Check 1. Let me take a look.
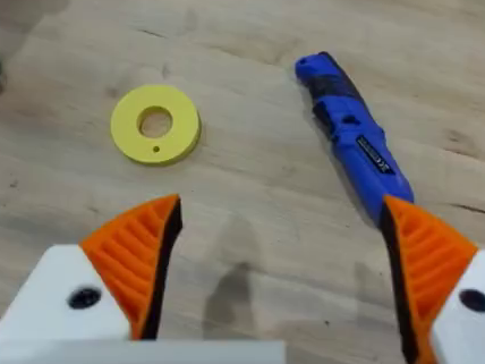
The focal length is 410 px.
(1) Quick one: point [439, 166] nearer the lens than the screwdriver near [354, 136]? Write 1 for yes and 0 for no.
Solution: 0
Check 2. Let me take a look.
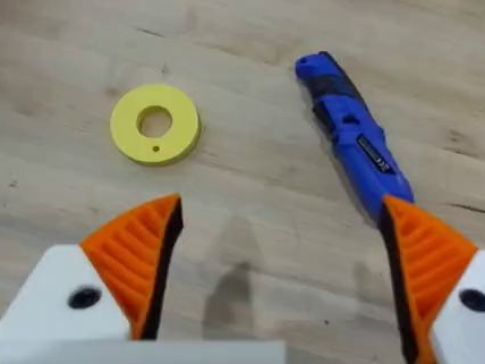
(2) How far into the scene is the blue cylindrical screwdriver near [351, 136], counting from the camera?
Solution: approximately 0.372 m
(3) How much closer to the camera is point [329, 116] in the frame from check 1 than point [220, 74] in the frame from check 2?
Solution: 0.072 m
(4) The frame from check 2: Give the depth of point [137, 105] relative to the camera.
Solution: approximately 0.440 m
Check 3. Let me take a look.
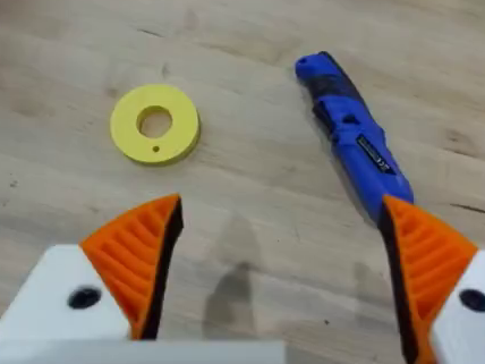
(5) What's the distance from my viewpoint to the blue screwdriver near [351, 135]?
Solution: approximately 0.369 m
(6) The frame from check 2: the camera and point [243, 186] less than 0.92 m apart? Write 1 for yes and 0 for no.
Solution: 1
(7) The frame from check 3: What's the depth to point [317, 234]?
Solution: approximately 0.417 m
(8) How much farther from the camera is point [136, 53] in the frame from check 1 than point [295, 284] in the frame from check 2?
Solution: 0.074 m
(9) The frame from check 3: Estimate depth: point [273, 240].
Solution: approximately 0.415 m
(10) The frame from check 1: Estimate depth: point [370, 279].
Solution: approximately 0.404 m
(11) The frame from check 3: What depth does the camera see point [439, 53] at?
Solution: approximately 0.480 m
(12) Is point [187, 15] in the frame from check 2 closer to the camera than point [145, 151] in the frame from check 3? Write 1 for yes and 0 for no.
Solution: 0
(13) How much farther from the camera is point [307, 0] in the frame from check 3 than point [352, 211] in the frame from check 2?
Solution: 0.077 m
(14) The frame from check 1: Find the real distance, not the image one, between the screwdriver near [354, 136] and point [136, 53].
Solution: approximately 0.266 m
